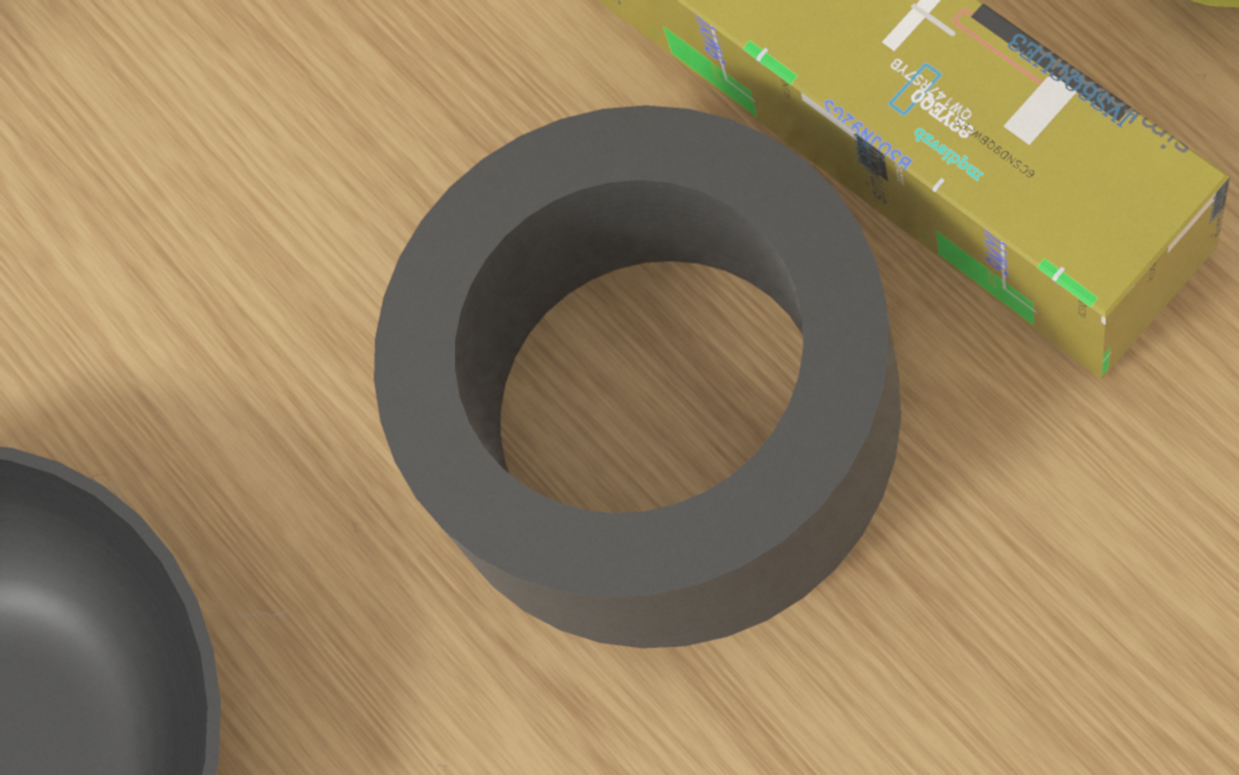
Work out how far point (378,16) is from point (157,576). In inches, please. 6.3 inches
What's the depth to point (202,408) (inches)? 23.0 inches
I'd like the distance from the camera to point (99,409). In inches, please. 23.1 inches
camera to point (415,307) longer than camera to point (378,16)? no
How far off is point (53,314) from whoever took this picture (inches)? 23.5 inches
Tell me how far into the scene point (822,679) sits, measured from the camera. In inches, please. 21.1 inches
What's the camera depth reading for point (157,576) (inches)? 21.3 inches
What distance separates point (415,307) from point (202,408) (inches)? 3.2 inches
